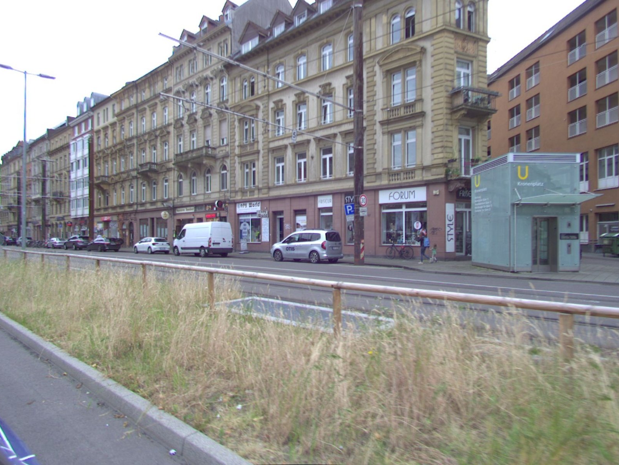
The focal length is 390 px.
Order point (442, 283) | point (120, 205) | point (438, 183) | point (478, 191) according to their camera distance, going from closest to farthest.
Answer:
1. point (442, 283)
2. point (478, 191)
3. point (438, 183)
4. point (120, 205)

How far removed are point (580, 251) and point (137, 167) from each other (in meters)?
42.3

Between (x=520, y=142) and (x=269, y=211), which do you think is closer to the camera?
(x=269, y=211)

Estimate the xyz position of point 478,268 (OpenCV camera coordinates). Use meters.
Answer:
(7.11, 1.47, 16.39)

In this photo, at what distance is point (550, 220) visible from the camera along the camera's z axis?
15.4m

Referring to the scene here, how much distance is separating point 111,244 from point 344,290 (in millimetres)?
35302

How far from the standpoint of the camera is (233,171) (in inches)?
1275

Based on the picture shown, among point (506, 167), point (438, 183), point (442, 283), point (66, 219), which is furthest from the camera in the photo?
point (66, 219)

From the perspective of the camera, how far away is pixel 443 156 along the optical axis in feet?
67.4

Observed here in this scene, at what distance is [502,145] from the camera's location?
39.8 metres

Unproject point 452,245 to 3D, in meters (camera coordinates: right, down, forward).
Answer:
(7.54, 0.68, 20.57)

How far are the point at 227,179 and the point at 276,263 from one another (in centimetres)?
1496

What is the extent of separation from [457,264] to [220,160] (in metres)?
22.4

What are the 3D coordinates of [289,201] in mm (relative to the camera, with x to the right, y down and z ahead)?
(-1433, -2156, 27904)

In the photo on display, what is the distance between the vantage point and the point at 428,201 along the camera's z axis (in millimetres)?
21077

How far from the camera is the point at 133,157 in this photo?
44.8 metres

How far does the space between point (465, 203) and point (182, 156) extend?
25.6 meters

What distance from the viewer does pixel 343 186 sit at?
24.9 metres

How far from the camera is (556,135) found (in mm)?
31966

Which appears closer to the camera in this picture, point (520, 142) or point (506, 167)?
point (506, 167)

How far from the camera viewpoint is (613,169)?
2676 centimetres

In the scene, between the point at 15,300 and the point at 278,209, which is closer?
the point at 15,300

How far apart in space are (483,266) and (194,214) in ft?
88.6
